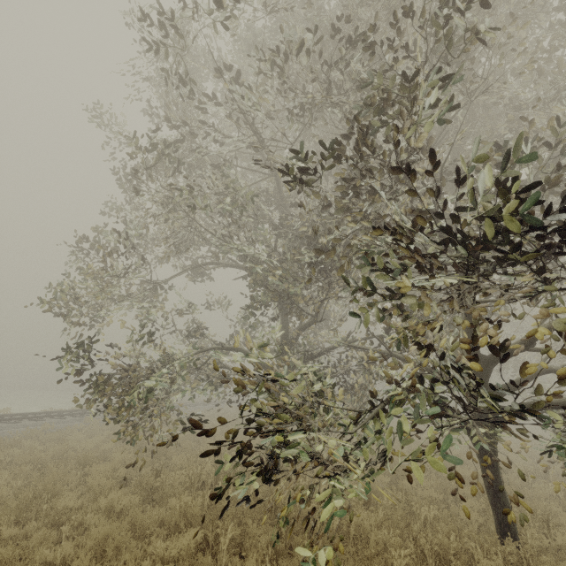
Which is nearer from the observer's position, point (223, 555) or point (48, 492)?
point (223, 555)

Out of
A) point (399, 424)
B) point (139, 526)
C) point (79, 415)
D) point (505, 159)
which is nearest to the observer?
point (505, 159)

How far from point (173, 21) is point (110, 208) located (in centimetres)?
849

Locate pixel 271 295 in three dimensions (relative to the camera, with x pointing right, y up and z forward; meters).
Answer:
(-0.38, -0.40, 8.91)

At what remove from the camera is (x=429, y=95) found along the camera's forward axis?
2658 mm

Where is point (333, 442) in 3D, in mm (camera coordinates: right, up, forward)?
(412, -1293, 2293)

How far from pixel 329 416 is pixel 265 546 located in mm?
2729

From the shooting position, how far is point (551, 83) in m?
6.47

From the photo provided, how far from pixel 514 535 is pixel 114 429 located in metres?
17.4

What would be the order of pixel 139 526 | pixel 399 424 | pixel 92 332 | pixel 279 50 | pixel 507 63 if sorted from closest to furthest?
1. pixel 399 424
2. pixel 279 50
3. pixel 139 526
4. pixel 507 63
5. pixel 92 332

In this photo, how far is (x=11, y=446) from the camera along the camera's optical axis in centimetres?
1041

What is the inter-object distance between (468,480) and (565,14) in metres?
13.2

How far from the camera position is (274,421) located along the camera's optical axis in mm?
3059

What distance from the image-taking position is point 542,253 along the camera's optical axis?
2287 mm

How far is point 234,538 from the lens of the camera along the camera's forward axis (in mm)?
5500

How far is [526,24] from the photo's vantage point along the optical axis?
14.7ft

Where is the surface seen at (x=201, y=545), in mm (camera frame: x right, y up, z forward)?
(-1431, -4586, 4949)

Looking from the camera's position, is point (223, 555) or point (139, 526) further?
point (139, 526)

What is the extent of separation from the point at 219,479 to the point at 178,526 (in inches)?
105

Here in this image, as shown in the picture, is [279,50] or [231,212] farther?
[231,212]

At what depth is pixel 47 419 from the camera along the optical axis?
15.7 meters

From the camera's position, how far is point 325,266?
7.11 m
